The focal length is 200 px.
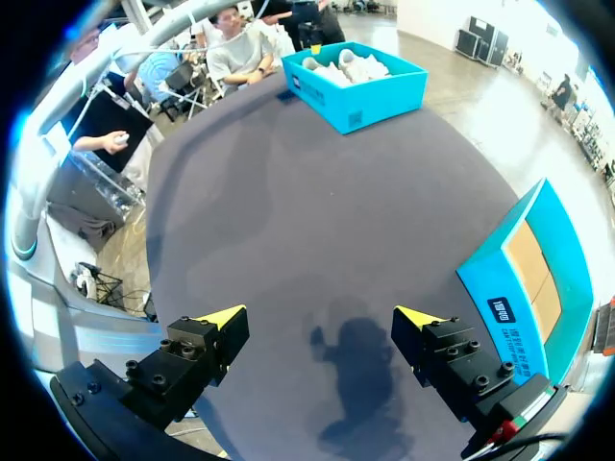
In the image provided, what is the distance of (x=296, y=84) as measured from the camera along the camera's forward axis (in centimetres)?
50.8

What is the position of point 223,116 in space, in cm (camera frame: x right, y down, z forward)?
(-36.8, -44.9, 59.9)

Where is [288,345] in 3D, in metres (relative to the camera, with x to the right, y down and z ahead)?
(-0.057, 0.191, 0.315)

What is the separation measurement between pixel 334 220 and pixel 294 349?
9.86 inches

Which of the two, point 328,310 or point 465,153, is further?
point 465,153

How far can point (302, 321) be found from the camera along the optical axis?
0.328m

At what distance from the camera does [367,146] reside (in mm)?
448

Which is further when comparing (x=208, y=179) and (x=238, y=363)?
(x=208, y=179)

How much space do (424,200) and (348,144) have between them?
224 millimetres

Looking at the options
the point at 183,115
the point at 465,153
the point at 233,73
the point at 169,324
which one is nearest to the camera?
the point at 169,324

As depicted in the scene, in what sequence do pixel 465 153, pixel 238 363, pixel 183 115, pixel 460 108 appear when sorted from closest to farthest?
pixel 238 363 < pixel 465 153 < pixel 460 108 < pixel 183 115

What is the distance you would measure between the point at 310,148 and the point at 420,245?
33.6 centimetres

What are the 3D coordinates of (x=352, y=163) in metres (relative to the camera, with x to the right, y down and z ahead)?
(0.070, -0.163, 0.433)

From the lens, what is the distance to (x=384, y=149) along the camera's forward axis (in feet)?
1.440

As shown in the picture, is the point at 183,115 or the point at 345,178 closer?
the point at 345,178

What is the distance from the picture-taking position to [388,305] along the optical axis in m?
0.319

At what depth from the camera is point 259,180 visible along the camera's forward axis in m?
0.449

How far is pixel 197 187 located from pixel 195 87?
2.429 metres

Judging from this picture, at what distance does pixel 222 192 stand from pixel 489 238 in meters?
0.624

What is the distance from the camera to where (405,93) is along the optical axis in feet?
1.353

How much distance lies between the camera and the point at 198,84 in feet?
5.442

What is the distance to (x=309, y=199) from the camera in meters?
0.412

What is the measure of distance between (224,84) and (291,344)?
64.32 inches
